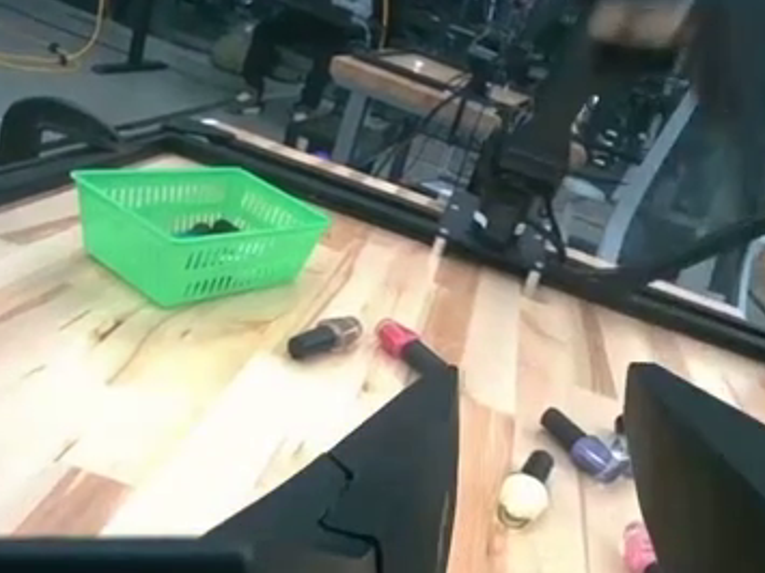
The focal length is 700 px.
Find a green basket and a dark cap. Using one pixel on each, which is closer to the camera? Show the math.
Green basket: pixel (207, 190), depth ≈ 56.9 cm
Dark cap: pixel (557, 423), depth ≈ 47.5 cm
Comparison: 47.5 < 56.9
Answer: dark cap
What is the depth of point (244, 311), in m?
0.492
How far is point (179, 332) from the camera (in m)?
0.439
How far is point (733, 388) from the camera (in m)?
0.677
